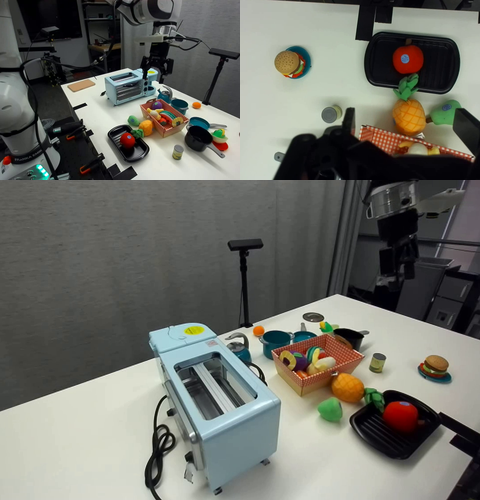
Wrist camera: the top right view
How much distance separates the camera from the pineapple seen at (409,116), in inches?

Its depth is about 17.4 inches.

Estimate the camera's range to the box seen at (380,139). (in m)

I'd say 0.521 metres.

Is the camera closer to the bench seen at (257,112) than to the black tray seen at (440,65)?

no

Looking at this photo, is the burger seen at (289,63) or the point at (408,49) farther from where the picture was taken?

The burger seen at (289,63) is farther.

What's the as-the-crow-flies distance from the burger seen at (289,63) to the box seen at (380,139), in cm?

Looks like 33.3 centimetres.

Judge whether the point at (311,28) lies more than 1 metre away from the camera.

no

